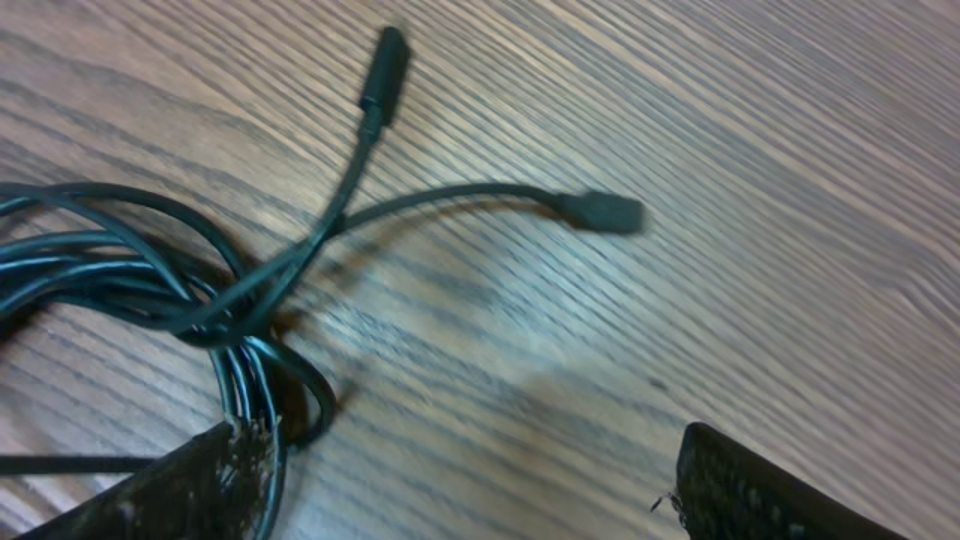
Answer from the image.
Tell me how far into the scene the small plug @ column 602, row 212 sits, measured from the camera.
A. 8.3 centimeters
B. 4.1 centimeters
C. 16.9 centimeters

C.

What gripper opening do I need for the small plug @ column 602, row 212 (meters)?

0.013 meters

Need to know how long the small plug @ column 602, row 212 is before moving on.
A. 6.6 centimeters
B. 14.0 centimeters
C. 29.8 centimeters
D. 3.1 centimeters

D.

